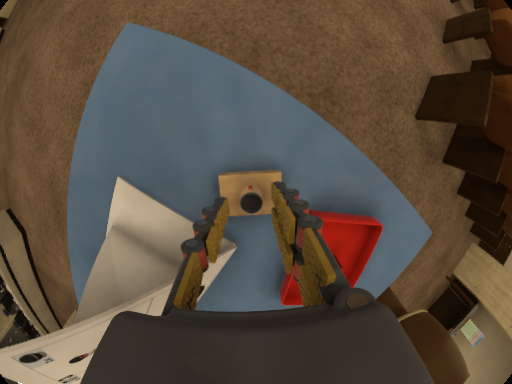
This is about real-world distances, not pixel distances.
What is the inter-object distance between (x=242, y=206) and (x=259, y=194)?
0.069ft

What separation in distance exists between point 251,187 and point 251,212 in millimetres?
27

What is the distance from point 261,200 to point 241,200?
0.02m

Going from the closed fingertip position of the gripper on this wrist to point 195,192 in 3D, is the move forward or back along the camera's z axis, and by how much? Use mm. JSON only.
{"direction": "forward", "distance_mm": 57}

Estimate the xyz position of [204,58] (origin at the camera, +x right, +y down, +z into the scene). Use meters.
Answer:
(-0.059, -0.152, 0.173)

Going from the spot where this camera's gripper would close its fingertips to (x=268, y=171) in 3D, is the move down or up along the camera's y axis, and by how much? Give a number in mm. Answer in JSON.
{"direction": "up", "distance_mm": 42}

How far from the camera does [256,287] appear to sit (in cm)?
28.2

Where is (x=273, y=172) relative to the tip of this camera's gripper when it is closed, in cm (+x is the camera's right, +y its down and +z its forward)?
(2.4, -4.0, 3.9)

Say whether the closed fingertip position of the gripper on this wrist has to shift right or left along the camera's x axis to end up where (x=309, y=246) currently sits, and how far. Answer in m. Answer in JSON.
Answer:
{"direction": "right", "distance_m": 0.031}

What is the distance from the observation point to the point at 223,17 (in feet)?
2.39

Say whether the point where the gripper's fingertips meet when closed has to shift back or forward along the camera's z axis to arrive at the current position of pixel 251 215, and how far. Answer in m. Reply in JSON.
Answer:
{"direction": "forward", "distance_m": 0.070}

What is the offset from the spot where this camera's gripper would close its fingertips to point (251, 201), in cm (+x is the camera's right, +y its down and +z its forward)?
(0.1, -0.9, 2.2)

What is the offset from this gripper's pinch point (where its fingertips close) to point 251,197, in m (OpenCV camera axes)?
(0.001, -0.013, 0.021)

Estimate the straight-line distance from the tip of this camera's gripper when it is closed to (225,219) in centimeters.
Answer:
2.3

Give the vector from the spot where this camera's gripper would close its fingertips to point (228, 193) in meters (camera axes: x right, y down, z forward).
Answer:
(-0.026, -0.017, 0.044)

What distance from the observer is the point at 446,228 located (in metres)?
1.29

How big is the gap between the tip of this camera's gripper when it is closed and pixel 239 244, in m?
0.10

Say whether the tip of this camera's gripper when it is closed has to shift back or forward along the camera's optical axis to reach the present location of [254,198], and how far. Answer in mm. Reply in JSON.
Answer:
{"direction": "forward", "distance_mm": 21}

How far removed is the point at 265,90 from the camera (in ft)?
0.62

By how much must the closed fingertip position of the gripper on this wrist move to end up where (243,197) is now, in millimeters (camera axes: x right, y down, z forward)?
(-7, -13, 21)
